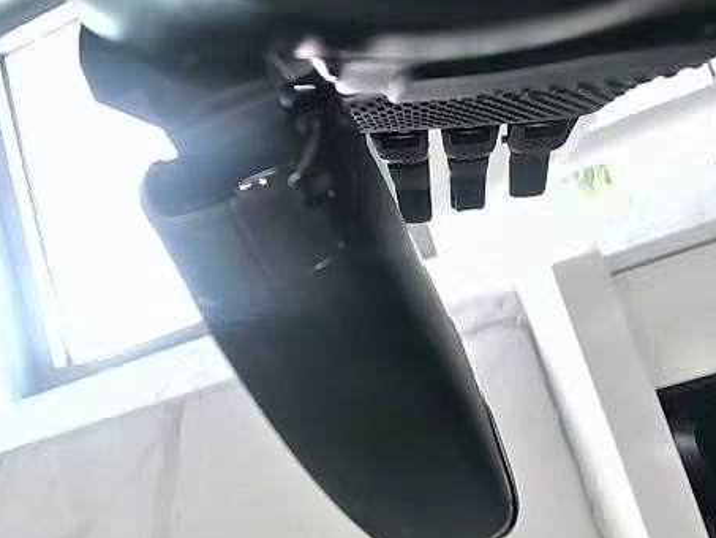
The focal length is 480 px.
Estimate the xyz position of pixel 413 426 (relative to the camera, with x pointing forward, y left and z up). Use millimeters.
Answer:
(76, -9, -25)

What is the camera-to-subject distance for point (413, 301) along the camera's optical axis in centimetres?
7.0

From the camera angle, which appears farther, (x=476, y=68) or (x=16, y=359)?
(x=16, y=359)

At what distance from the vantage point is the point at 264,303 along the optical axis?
67mm

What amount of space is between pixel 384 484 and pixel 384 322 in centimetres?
3.1

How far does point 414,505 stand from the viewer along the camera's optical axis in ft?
0.276

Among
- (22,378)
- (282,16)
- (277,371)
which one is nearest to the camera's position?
(282,16)

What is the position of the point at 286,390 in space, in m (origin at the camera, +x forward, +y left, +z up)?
(0.073, 0.010, -0.018)

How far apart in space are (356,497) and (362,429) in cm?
1.5

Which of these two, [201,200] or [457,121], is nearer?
[201,200]

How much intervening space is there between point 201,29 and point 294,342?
4.1 centimetres

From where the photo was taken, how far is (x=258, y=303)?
0.067 metres

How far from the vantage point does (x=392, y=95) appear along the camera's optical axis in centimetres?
6.5

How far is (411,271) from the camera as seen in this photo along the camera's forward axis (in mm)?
70

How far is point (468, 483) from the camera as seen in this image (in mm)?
83

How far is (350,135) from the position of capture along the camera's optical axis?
2.51 inches

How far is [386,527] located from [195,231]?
0.062m

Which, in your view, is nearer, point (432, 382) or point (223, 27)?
point (223, 27)

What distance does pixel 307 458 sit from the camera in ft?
0.258

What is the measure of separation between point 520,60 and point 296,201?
0.032m

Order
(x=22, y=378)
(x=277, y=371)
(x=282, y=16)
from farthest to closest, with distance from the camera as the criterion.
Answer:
(x=22, y=378), (x=277, y=371), (x=282, y=16)

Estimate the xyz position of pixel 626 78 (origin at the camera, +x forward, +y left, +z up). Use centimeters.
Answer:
(5.9, -3.5, 2.5)

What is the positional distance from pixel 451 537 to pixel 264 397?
45 millimetres
